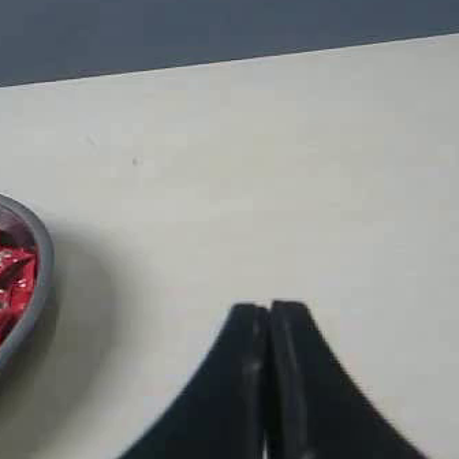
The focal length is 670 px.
the bowl at (x=30, y=309) separation from fingertips:
256 mm
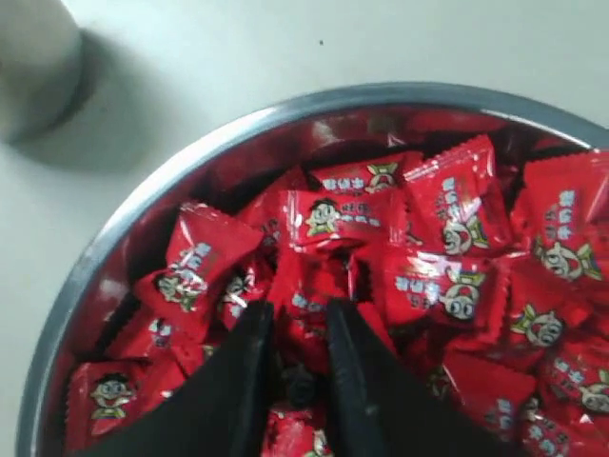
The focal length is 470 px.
the blurred cup at (x=32, y=56) separation from fingertips:
133 mm
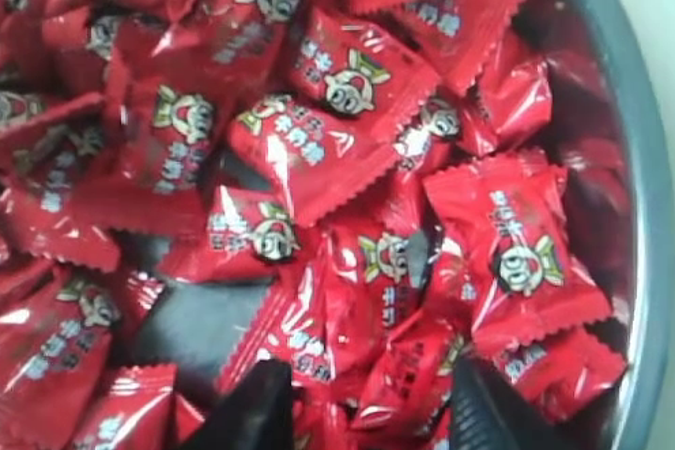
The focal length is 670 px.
the candy at (x=407, y=385) separation from fingertips:
26 mm
